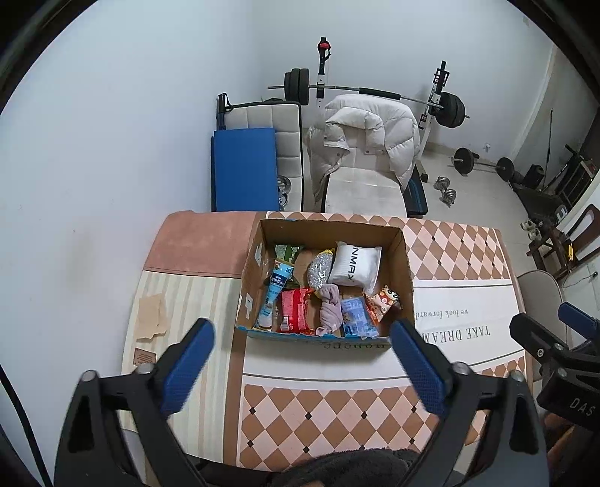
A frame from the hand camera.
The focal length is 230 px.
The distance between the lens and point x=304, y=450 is 0.35m.
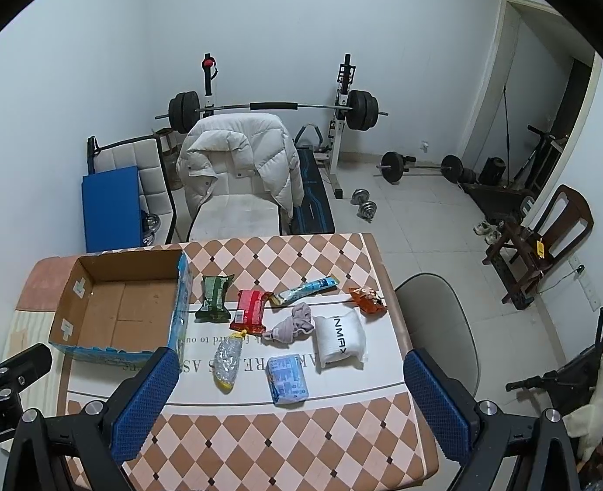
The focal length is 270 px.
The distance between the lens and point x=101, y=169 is 1.02m.
